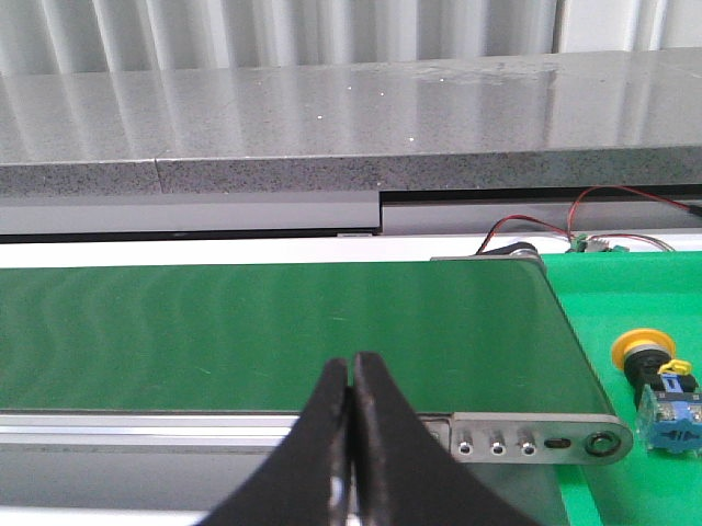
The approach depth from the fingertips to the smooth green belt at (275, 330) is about 0.189 metres.
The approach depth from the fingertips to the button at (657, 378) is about 0.181 metres.
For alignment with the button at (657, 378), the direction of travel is right.
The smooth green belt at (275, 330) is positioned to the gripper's left.
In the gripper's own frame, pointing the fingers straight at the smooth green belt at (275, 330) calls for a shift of 0.047 metres to the left and 0.088 metres down.
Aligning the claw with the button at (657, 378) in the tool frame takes 0.181 metres to the right and 0.115 metres down.
